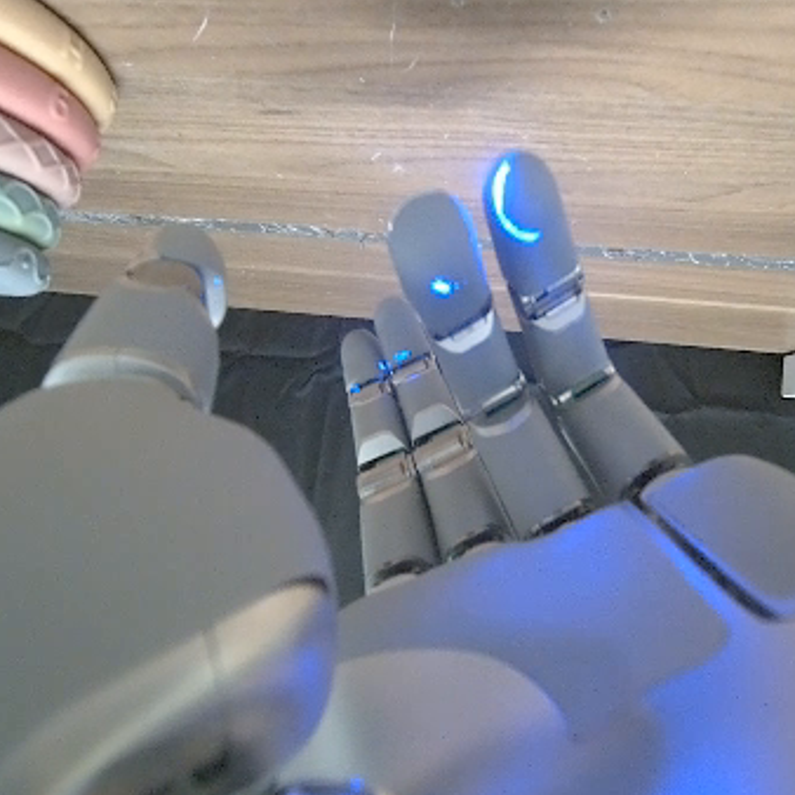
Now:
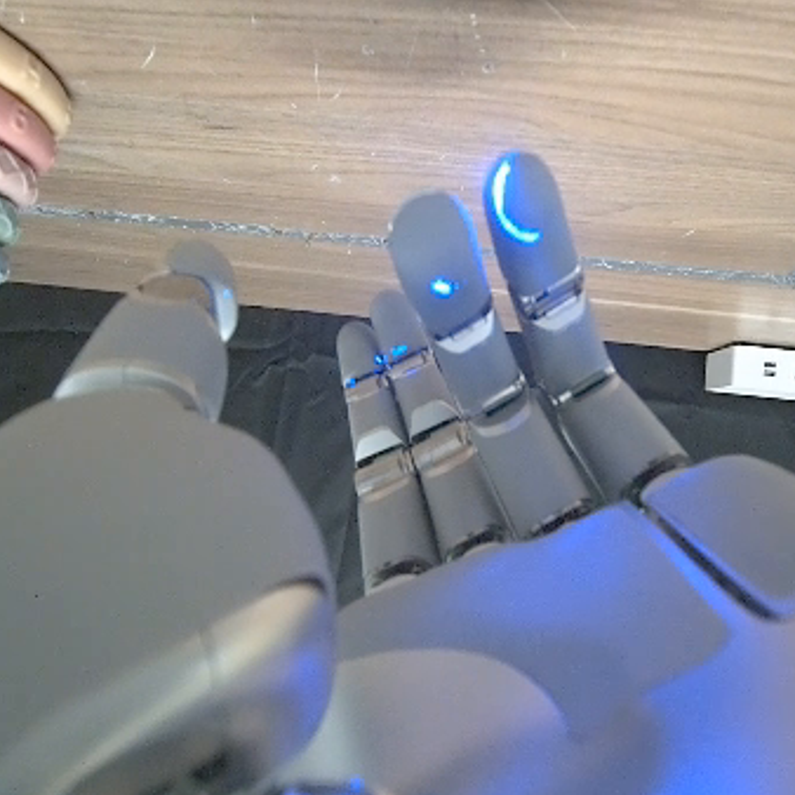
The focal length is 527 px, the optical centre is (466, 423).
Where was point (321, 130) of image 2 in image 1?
[389, 110]
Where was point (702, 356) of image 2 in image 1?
[777, 359]
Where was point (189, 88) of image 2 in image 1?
[244, 64]
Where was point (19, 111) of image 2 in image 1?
[60, 96]
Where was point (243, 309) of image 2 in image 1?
[288, 316]
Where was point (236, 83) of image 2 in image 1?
[298, 55]
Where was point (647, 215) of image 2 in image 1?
[758, 198]
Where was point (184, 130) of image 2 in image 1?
[237, 118]
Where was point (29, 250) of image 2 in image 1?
[75, 260]
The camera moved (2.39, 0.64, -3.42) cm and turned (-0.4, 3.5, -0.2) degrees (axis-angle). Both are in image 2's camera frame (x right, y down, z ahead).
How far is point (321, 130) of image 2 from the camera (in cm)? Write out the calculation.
In image 1: (389, 110)
Lens distortion: small, but non-square pixels can throw off triangulation
Depth ≈ 24.7 cm
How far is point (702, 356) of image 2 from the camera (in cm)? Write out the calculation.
In image 1: (777, 359)
Lens distortion: small
Without the rotation = (777, 359) rotated by (0.4, -3.5, 0.2) degrees = (736, 358)
Parallax in x = 736 - 702 = 34 px
Pixels from centre = 736 - 466 = 270 px
Depth = (focal length · move right - pixels from centre · move ahead) / parallax = (527 · 2.39 - 270 · (-3.42)) / 34 = (1259.53 - (-923.4)) / 34 = 2182.93 / 34 = 64.2 cm
